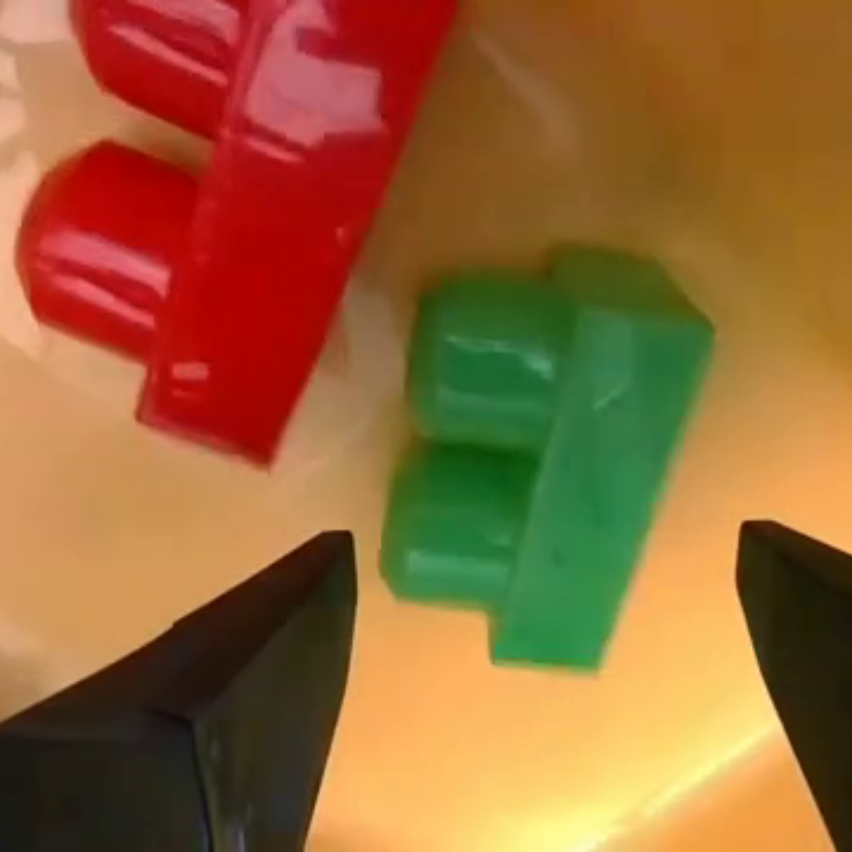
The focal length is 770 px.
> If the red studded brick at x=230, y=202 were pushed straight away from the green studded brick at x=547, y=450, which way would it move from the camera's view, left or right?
left
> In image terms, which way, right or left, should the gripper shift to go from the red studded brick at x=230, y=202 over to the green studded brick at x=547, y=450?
right
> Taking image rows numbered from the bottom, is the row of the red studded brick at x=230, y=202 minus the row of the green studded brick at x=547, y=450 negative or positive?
positive
